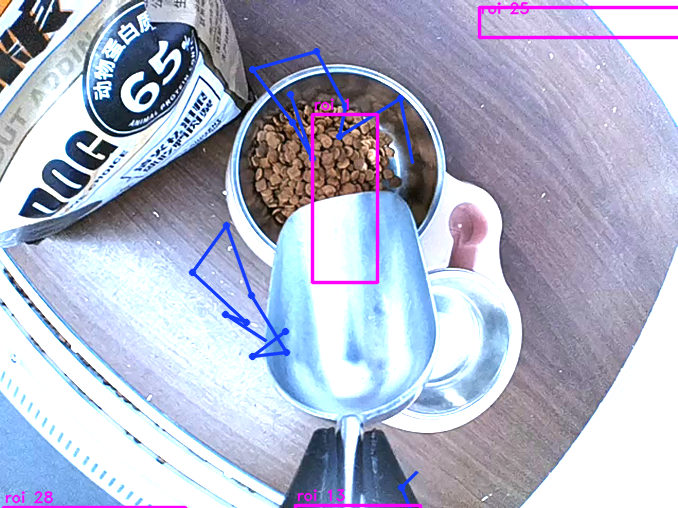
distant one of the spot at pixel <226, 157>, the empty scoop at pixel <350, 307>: The spot at pixel <226, 157>.
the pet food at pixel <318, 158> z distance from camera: 239 mm.
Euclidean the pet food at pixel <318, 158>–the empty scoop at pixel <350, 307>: 153 mm.
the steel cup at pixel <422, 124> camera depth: 228 mm.
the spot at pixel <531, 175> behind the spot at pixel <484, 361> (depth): 43 mm.
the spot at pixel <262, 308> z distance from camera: 280 mm.
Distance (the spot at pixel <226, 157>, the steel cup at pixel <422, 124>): 155 mm.
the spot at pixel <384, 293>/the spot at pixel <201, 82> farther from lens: The spot at pixel <201, 82>.
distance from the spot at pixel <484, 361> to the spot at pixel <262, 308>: 188 mm.
